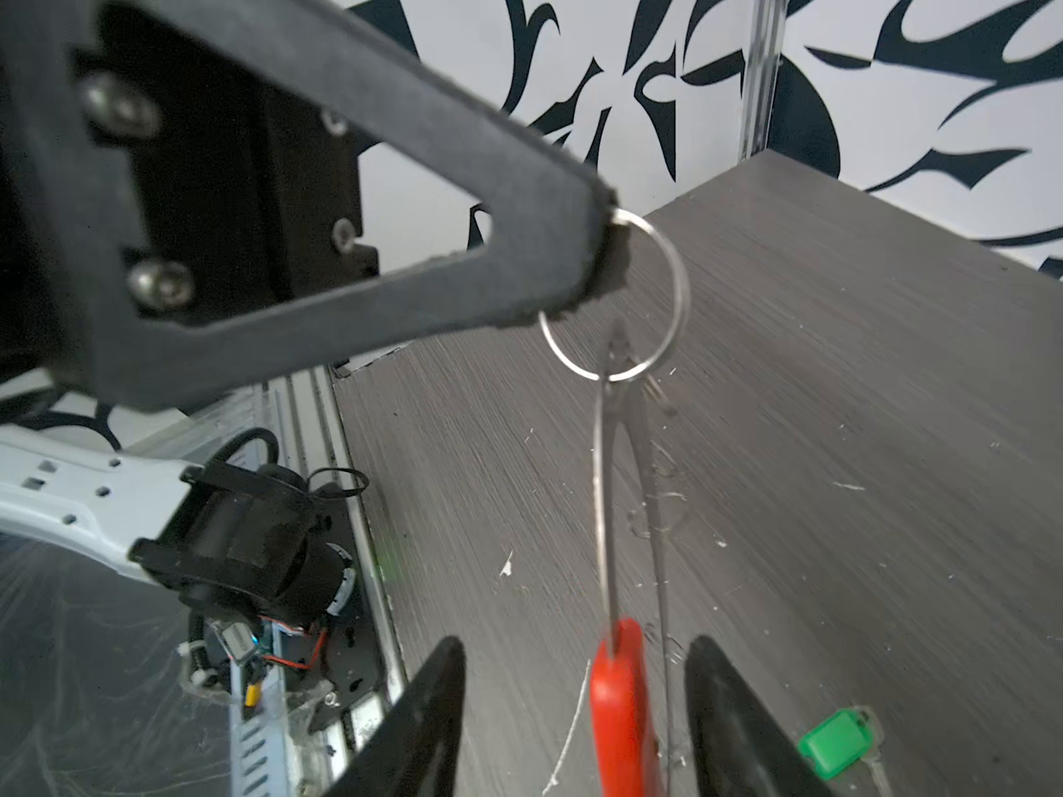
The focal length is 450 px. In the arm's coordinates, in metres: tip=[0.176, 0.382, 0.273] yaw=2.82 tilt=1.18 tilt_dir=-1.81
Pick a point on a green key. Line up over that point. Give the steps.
Green key: pixel (835, 741)
Where the gripper would land: (654, 760)
Gap right in the image ≈ 0.113 m
Gap up in the image ≈ 0.006 m
Image right, in the arm's axes = (cos(yaw), sin(yaw)) = (cos(2.82), sin(2.82)) = (-0.949, 0.316)
Image up, in the arm's axes = (-sin(yaw), cos(yaw)) = (-0.316, -0.949)
Move = gap right × image right + gap up × image up = 0.113 × (-0.949, 0.316) + 0.006 × (-0.316, -0.949) = (-0.109, 0.030) m
Goal = tip + move = (0.176, 0.382) + (-0.109, 0.030) = (0.067, 0.412) m
Distance to move = √((-0.109)² + 0.030²) = 0.113 m
Lined up already (within 0.02 m)? 0.113 ≥ 0.02, so no
